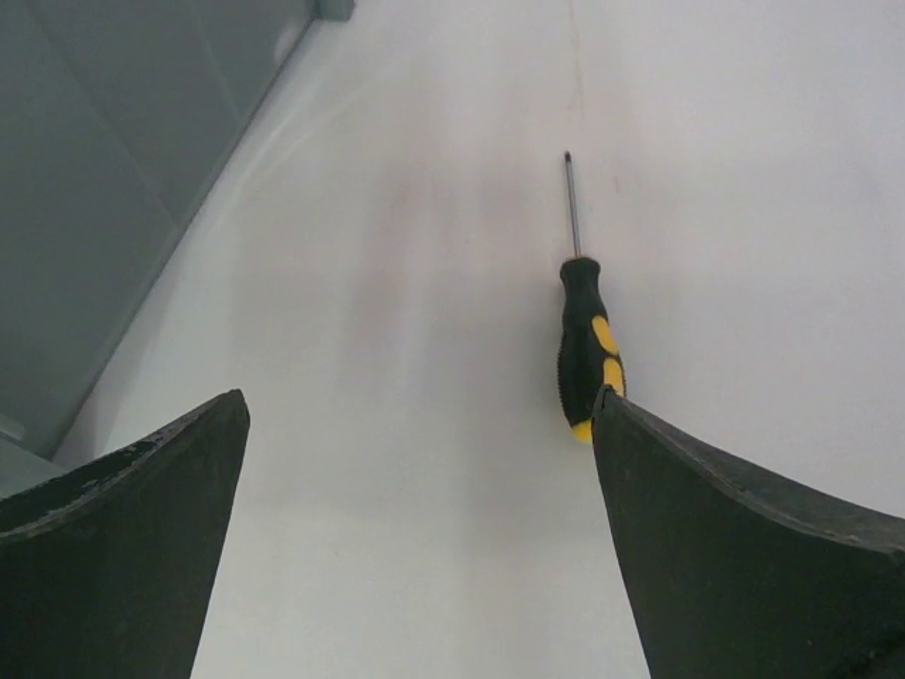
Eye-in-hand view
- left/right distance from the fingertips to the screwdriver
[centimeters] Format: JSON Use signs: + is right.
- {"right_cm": 6.6}
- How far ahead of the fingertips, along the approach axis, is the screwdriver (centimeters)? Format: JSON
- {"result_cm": 6.2}
